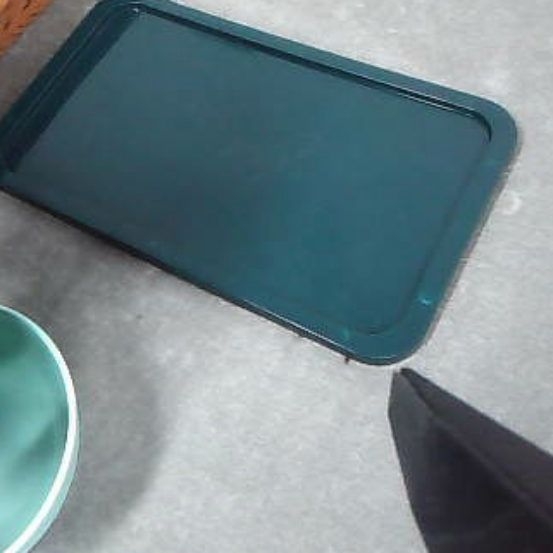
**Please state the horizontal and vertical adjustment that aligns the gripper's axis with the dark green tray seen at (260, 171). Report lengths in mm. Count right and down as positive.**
52, 60

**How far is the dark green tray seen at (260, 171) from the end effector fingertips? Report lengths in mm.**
306

